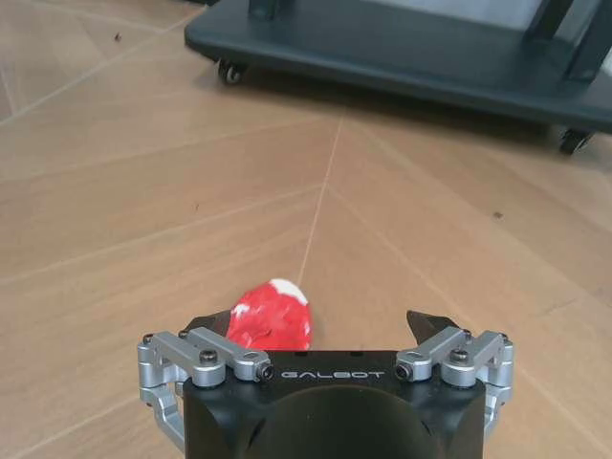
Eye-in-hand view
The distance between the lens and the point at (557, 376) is 29.1 cm.
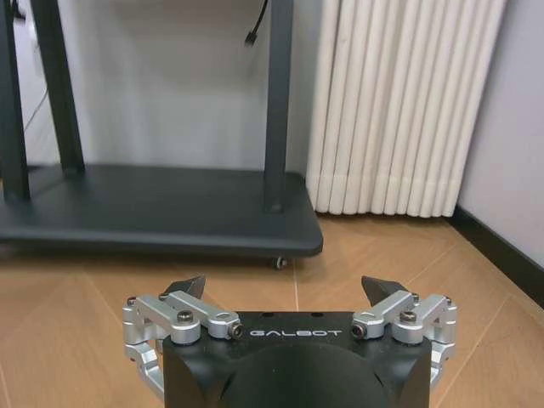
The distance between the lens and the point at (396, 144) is 77.8 cm.
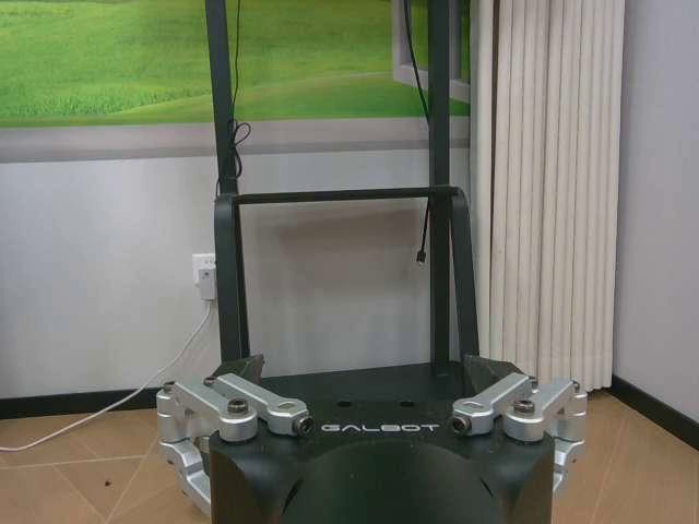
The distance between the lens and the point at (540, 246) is 109.7 cm.
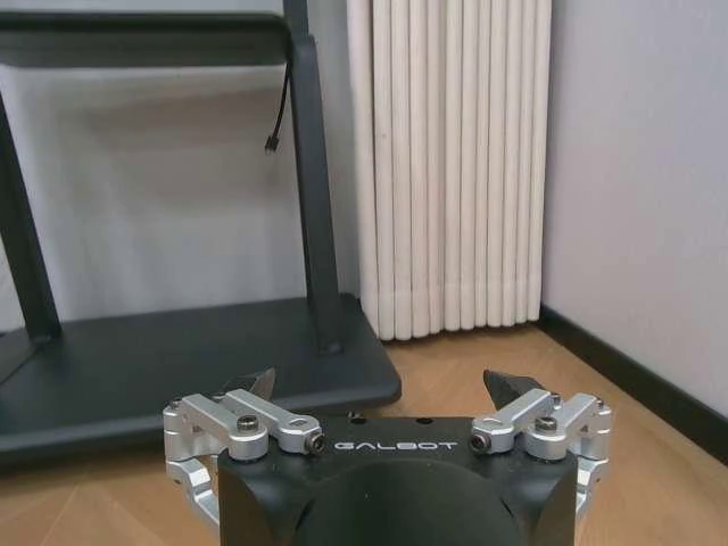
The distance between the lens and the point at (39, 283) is 81.5 cm.
